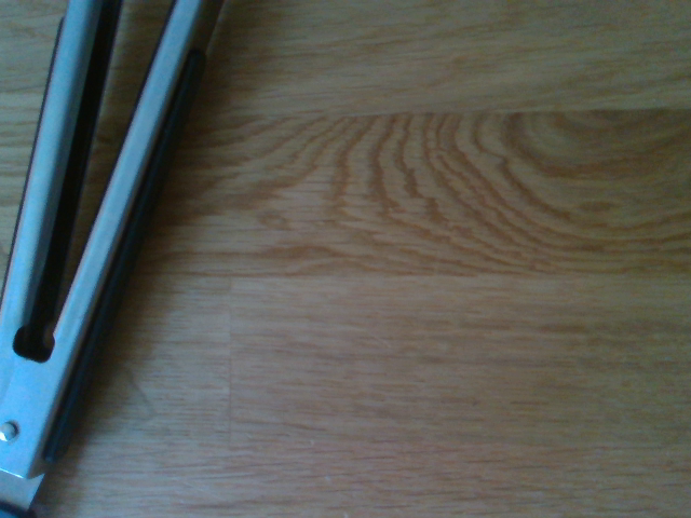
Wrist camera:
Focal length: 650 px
Operator: What's the length of the vector from the spot at pixel (596, 36) to the spot at pixel (154, 262)? Report lengths in cm. Leave out the unit.
Robot: 15.6
Operator: Please report the distance between the lens and the spot at pixel (154, 262). Report lengths in cm. Leave out the unit.
Robot: 20.8
Operator: From this vantage point, how far off is the spot at pixel (596, 36)? Report lengths in cm. Leave out the unit.
Robot: 20.7
Operator: So how far away from us is the spot at pixel (656, 140) in this picture? Report lengths in cm. Leave out the unit.
Robot: 20.5
Operator: Work out how far the spot at pixel (561, 213) is from the camera's viewpoint. Report lengths in cm. Leave out the unit.
Robot: 20.4
Operator: What is the distance between the camera and the spot at pixel (364, 243)? Report lengths in cm. Leave out the unit.
Robot: 20.6
Operator: Need depth of the spot at pixel (114, 346) from the camera. Report lengths in cm. Leave out the unit.
Robot: 20.7
Operator: distance camera the spot at pixel (357, 449)
Report lengths in cm. Leave out the unit.
Robot: 20.3
